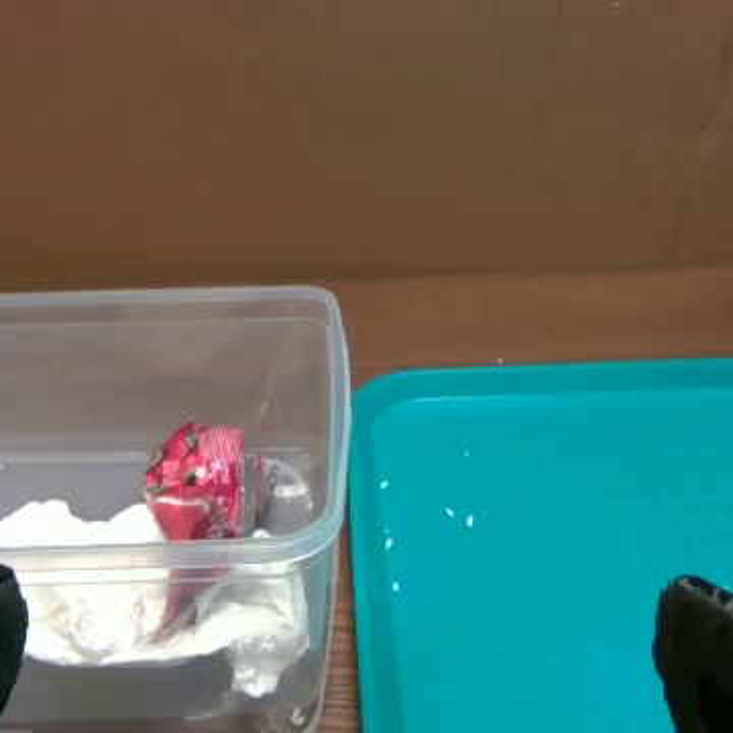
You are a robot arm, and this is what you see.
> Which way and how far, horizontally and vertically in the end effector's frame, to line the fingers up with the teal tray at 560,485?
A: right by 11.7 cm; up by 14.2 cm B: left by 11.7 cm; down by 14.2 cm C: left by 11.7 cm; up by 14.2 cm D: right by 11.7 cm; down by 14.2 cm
D
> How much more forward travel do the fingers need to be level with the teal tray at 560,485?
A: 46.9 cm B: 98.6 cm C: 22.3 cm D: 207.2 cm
C
